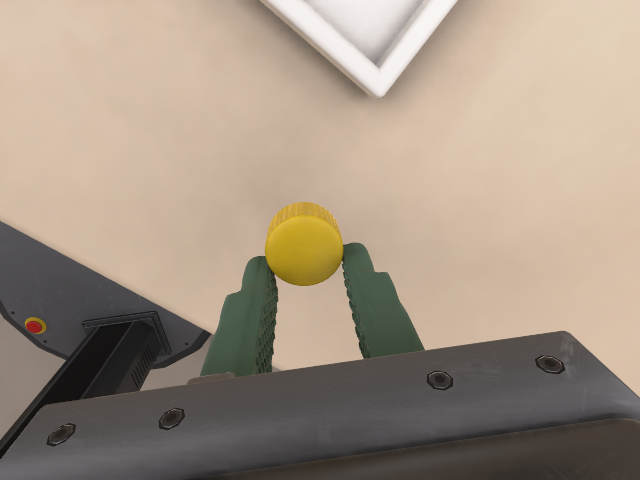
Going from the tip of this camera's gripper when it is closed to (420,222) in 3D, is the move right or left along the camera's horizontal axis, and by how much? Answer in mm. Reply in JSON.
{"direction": "right", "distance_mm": 66}

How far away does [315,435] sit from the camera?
6.0 cm

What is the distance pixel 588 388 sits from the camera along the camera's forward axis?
0.06 metres

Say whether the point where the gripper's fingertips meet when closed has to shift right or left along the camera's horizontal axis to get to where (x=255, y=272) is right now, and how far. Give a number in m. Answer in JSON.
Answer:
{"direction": "left", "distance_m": 0.021}

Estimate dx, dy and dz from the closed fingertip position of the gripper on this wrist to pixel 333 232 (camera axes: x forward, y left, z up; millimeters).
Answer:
(-21, -10, 16)

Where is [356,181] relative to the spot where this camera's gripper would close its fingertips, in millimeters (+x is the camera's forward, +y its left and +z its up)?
(45, -26, 47)

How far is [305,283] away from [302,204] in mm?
33

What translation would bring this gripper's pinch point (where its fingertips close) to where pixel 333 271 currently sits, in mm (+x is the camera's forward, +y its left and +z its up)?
(-14, -11, 0)

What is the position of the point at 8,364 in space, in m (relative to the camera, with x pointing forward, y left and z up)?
(1.218, 1.048, -0.419)

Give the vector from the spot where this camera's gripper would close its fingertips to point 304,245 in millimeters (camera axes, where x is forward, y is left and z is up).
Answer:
(-19, 1, 11)

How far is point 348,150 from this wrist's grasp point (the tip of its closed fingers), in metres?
0.08

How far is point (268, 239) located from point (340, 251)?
2.9 cm

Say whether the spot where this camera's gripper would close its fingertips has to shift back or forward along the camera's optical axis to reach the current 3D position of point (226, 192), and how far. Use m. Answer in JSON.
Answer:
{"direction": "forward", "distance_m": 0.043}

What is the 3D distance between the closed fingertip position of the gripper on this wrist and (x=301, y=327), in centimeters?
9.6

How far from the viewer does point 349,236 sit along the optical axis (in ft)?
0.73

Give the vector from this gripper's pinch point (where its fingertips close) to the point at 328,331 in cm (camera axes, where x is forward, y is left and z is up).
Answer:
(8.6, -1.1, -5.0)

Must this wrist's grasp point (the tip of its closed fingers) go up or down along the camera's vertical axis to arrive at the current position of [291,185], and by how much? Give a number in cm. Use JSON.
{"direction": "up", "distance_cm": 4.4}

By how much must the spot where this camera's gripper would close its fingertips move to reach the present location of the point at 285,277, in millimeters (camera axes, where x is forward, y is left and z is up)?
(-14, 9, -2)

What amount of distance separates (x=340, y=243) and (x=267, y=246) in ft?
0.10

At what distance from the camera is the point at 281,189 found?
20.7 cm
